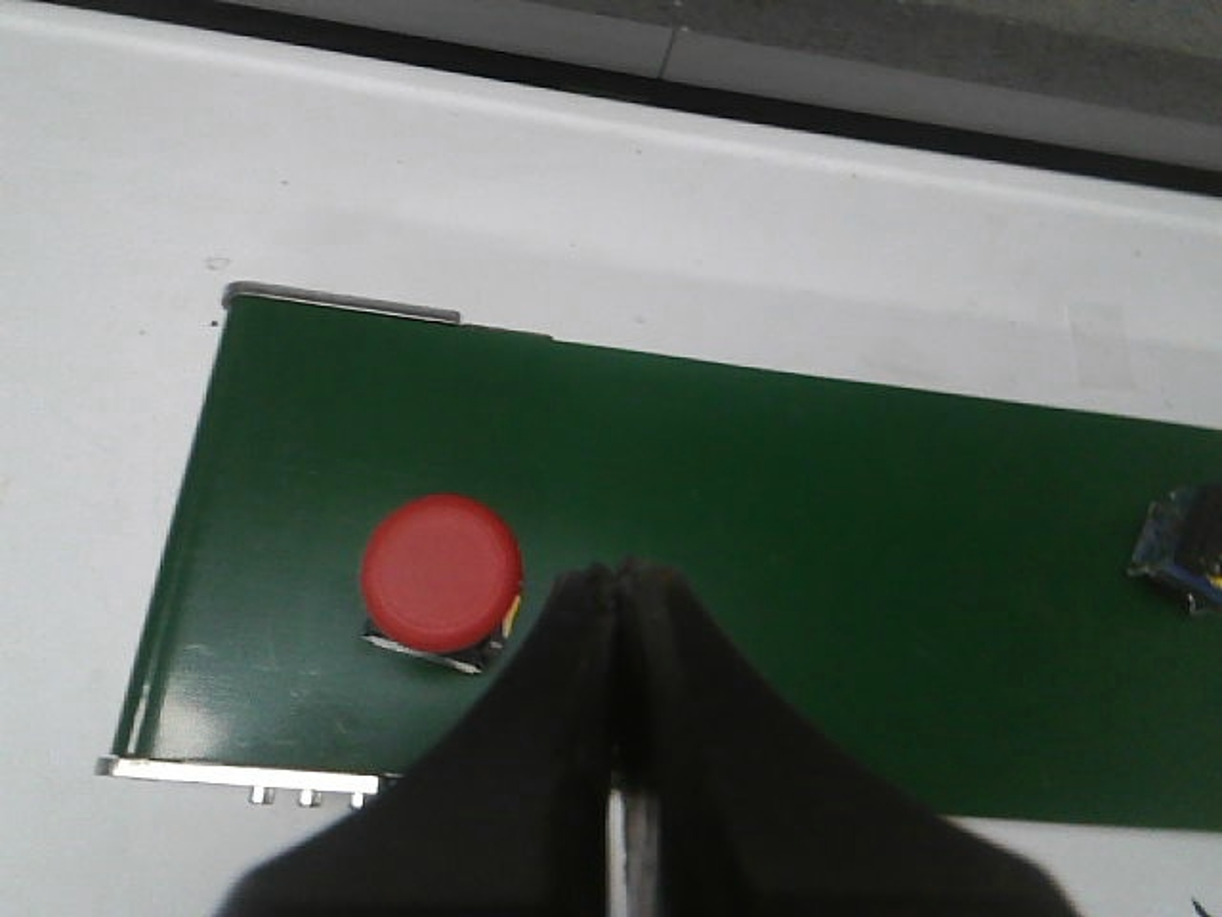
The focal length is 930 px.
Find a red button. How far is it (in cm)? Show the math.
Pixel: (443, 558)
Opposite edges: (361, 574), (520, 574)
Size in the image = 520 - 361 = 159 px
Physical size ≈ 4.2 cm
Depth = focal length · physical size / size in the image = 930 · 4.2 / 159 = 24.6 cm
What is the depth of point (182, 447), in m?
0.36
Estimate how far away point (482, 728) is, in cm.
7.9
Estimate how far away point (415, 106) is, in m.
0.44
